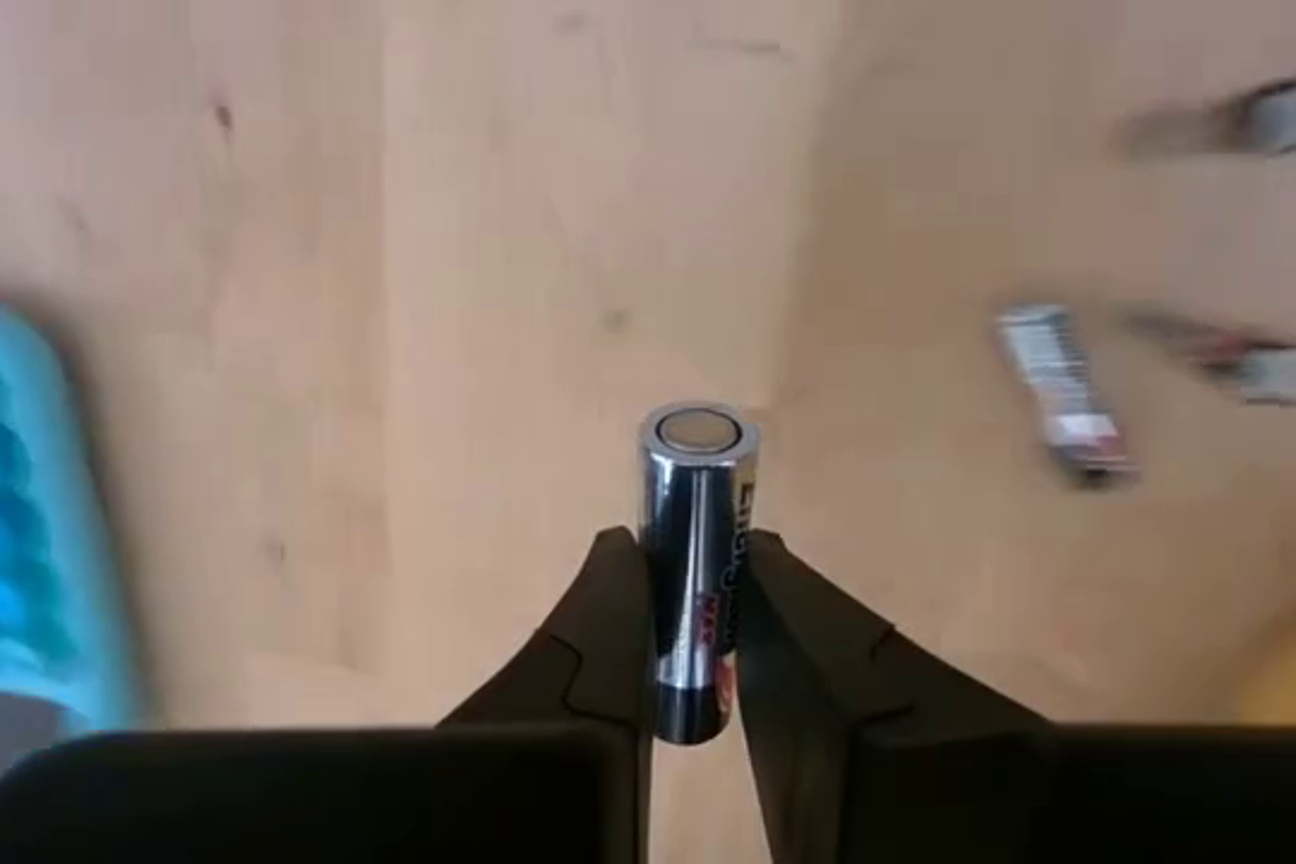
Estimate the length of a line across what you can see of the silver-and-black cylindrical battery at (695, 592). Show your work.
True size ≈ 4.4 cm
Opposite edges: (692, 743), (700, 405)
Size in pixels = √((700 - 692)² + (743 - 405)²) = 338 px
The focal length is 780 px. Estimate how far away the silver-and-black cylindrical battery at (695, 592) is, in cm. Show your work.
Distance = focal length × true size / size in pixels = 780 × 4.4 / 338 = 10.2 cm
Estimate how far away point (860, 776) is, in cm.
6.1
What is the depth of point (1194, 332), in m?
0.150
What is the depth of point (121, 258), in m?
0.187
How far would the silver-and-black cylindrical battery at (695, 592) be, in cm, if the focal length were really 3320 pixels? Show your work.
Distance = focal length × true size / size in pixels = 3320 × 4.4 / 338 = 43.2 cm
